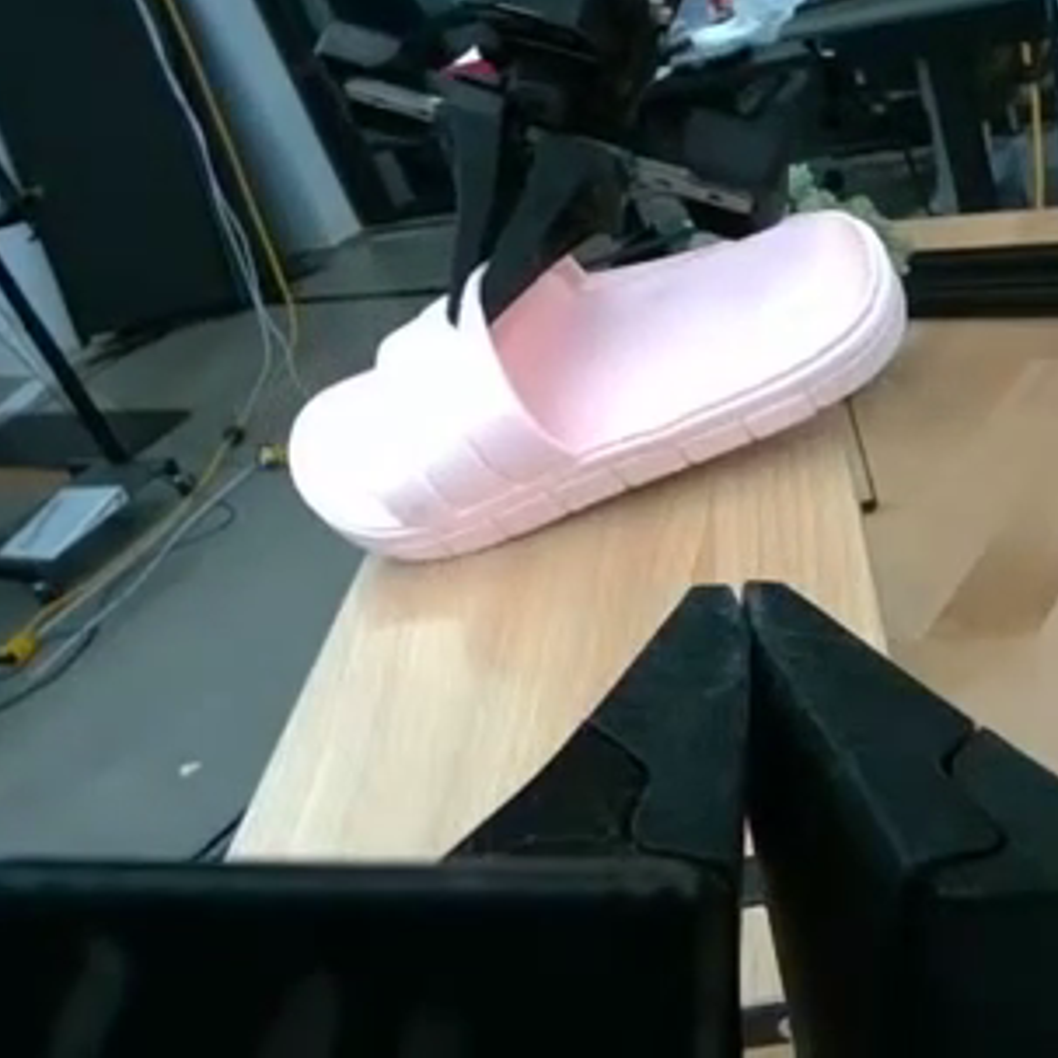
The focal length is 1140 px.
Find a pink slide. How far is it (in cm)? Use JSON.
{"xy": [651, 361], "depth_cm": 43.7}
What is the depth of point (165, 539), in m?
3.125
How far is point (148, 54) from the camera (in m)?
3.842
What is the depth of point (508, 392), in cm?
39.9
